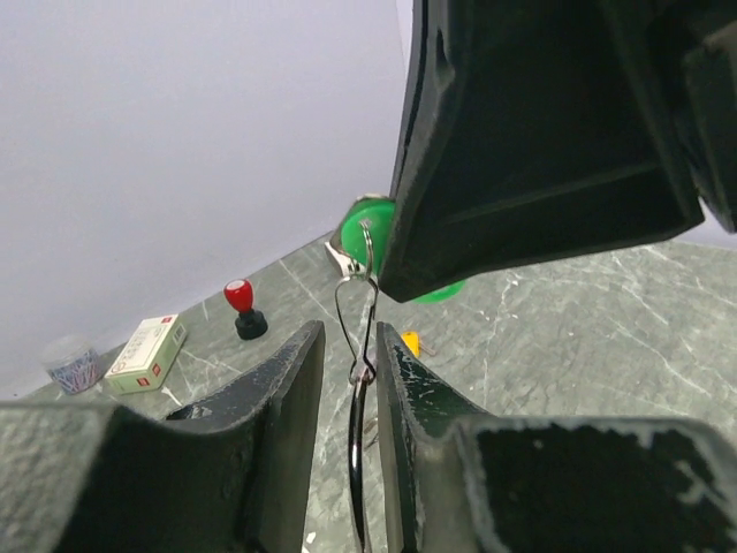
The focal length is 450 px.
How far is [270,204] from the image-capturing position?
0.785 meters

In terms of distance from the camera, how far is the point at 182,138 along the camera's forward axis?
655mm

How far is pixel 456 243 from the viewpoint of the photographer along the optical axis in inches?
4.61

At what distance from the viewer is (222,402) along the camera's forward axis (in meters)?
0.084

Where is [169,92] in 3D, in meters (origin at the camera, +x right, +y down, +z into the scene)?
(-0.276, -0.261, 0.625)

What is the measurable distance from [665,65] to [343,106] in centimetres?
81.5

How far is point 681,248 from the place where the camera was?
59.3 cm

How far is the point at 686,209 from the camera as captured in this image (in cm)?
8.9

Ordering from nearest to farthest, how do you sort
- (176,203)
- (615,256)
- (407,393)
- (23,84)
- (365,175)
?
1. (407,393)
2. (23,84)
3. (615,256)
4. (176,203)
5. (365,175)

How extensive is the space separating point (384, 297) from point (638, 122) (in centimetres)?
55.1

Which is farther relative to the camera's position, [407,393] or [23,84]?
[23,84]

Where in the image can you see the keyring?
(358, 462)

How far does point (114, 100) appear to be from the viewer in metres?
0.584

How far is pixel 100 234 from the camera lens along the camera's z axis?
2.036ft

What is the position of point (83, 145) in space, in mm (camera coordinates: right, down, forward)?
(-367, -173, 576)

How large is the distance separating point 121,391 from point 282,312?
8.75 inches

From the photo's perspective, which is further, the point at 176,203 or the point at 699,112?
the point at 176,203

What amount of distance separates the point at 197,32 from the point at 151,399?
1.626 ft
